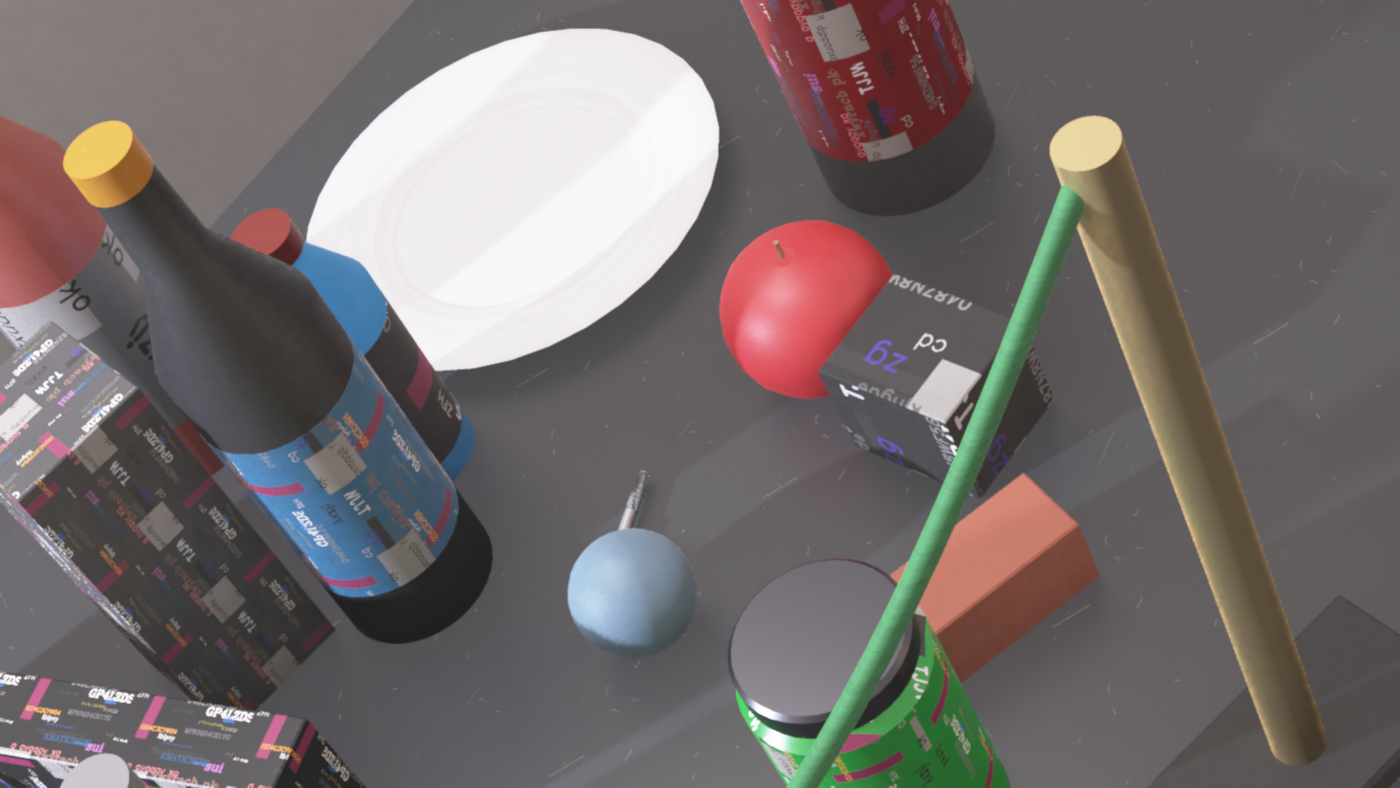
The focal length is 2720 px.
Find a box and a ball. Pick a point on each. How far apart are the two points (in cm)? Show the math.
Box: at (146, 527), depth ≈ 117.1 cm
Ball: at (632, 593), depth ≈ 116.0 cm
Gap across the image ≈ 21.1 cm
Depth gap = 117.1 - 116.0 = 1.1 cm
Straight-line distance = sqrt(gap across the image^2 + depth gap^2) = sqrt(21.1^2 + 1.1^2) = 21.1 cm
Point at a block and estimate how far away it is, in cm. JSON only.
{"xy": [1004, 574], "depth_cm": 111.2}
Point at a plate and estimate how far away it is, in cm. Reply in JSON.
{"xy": [524, 190], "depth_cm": 141.0}
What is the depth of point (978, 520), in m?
1.133
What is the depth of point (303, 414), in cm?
113.6
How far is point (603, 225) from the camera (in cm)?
137.3
